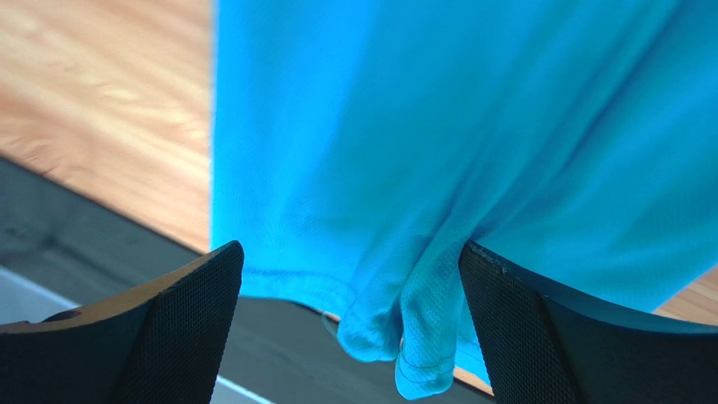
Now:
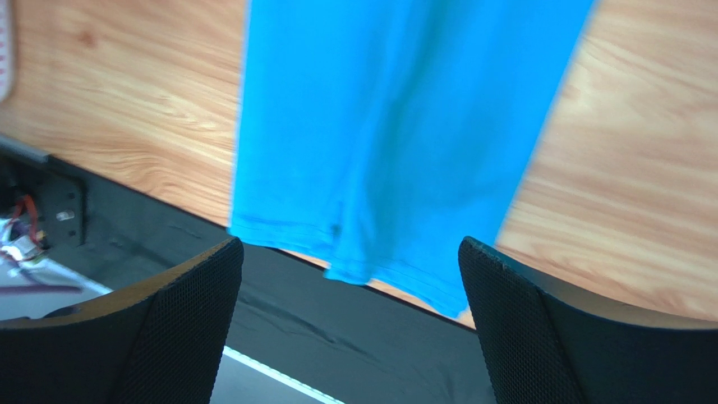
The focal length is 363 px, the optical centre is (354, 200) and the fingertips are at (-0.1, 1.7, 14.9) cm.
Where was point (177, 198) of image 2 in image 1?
[92, 186]
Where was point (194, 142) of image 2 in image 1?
[103, 115]
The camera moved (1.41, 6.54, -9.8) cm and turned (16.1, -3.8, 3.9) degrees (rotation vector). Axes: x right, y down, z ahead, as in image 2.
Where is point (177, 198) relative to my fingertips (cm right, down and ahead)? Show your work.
Match in image 1: (92, 186)
Lens distortion: small
Without the rotation = (92, 186) rotated by (-16.1, 3.8, -3.9) degrees = (122, 305)
Shift in y = 305 - 198 = 107 px
Pixels from centre = 305 - 200 = 105 px
Depth = (focal length * move down - pixels from centre * move ahead) / shift = (363 * 6.54 - 105 * (-9.8)) / 107 = (2374.02 - (-1029)) / 107 = 3403.02 / 107 = 31.8 cm
Right of the camera = (x - centre x) * depth / focal length = (177 - 354) * 31.8 / 363 = -15.5 cm
Down from the camera = (y - centre y) * depth / focal length = (198 - 200) * 31.8 / 363 = -0.2 cm
From the fingertips = (right, down, depth) - fingertips = (-15.5, -0.2, 31.8) - (-0.1, 1.7, 14.9) = (-15.4, -1.9, 16.9) cm
Between the fingers? no
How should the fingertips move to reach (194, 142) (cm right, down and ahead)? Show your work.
Match in image 1: (103, 115)
Lens distortion: small
Without the rotation = (103, 115) rotated by (-16.1, 3.8, -3.9) degrees = (140, 235)
Shift in y = 235 - 142 = 93 px
Pixels from centre = 235 - 200 = 35 px
Depth = (focal length * move down - pixels from centre * move ahead) / shift = (363 * 6.54 - 35 * (-9.8)) / 93 = (2374.02 - (-343)) / 93 = 2717.02 / 93 = 29.2 cm
Right of the camera = (x - centre x) * depth / focal length = (194 - 354) * 29.2 / 363 = -12.9 cm
Down from the camera = (y - centre y) * depth / focal length = (142 - 200) * 29.2 / 363 = -4.7 cm
From the fingertips = (right, down, depth) - fingertips = (-12.9, -4.7, 29.2) - (-0.1, 1.7, 14.9) = (-12.8, -6.4, 14.3) cm
Between the fingers? no
